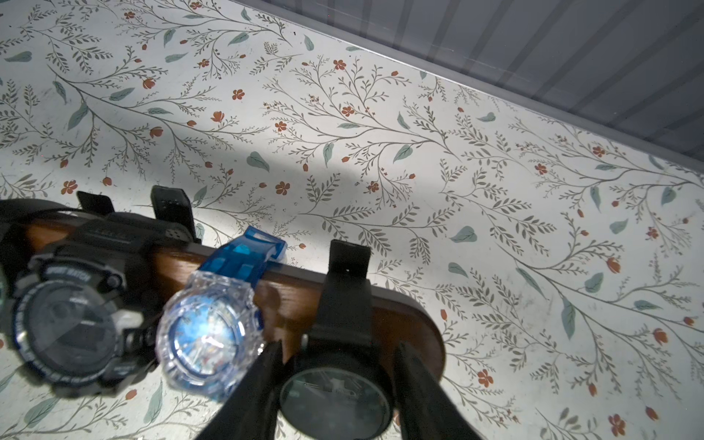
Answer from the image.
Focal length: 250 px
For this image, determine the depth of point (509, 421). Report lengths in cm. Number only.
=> 23.1
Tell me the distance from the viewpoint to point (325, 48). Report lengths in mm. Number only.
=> 359
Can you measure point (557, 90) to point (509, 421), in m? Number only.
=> 0.404
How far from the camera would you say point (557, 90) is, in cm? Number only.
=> 35.9
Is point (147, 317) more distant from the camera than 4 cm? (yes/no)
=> Yes
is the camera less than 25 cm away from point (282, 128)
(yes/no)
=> No
